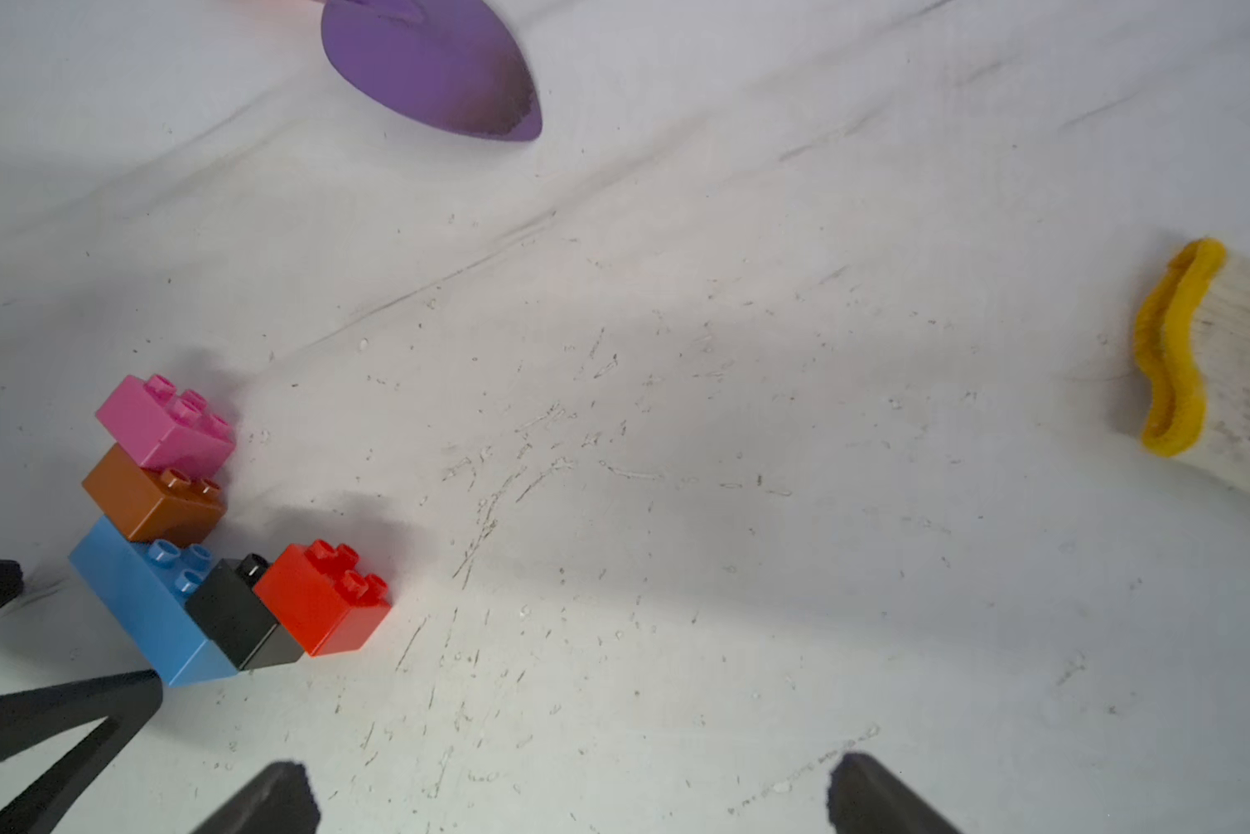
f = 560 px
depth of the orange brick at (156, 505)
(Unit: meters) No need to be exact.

0.20

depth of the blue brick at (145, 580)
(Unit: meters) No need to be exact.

0.19

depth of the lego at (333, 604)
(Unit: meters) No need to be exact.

0.18

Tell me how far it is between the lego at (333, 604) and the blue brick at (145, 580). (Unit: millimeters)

72

